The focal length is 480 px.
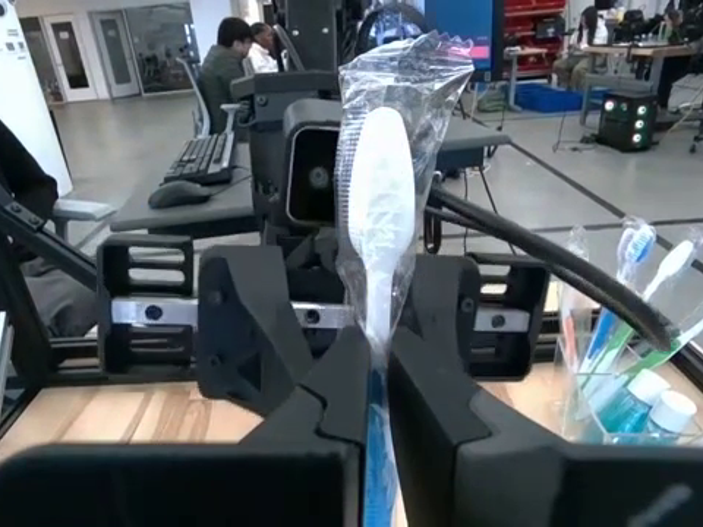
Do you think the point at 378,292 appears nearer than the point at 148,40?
Yes

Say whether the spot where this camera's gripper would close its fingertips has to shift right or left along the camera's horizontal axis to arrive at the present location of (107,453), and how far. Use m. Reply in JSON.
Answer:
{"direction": "left", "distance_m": 0.024}

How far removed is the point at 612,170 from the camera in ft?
13.114

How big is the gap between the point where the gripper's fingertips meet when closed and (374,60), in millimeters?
69

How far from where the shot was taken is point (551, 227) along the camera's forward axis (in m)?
3.068

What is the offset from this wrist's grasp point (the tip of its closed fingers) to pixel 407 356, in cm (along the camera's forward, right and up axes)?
(-2.2, 0.4, 0.2)

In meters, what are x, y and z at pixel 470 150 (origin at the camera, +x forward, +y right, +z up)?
(0.971, 0.240, 0.230)

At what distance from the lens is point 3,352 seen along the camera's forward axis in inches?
19.46

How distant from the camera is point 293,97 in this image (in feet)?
0.799

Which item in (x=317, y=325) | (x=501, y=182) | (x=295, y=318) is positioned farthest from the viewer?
(x=501, y=182)

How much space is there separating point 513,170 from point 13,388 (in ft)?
13.828

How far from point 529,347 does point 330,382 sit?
0.516 feet

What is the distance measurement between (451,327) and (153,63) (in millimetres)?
5724

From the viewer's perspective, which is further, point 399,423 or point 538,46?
point 538,46

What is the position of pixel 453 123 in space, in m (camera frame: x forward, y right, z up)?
(1.123, 0.237, 0.328)

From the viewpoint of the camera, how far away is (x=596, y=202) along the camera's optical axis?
11.152 ft

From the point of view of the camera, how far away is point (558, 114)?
18.015 ft

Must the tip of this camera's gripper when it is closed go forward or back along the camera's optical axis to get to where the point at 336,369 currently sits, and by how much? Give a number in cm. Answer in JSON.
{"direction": "back", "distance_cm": 2.8}

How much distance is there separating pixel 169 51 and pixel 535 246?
5658 millimetres

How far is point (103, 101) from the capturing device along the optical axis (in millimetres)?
5311

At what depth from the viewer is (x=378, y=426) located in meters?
0.098

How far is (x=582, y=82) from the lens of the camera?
16.379 feet

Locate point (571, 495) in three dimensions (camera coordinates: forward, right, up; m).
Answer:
(0.036, 0.016, -0.017)

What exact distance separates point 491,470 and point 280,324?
10.1 centimetres

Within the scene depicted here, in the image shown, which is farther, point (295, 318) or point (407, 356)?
point (295, 318)

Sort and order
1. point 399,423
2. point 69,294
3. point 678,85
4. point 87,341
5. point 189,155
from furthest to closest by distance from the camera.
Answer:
point 678,85, point 189,155, point 69,294, point 87,341, point 399,423

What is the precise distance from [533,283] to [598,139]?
518.9cm
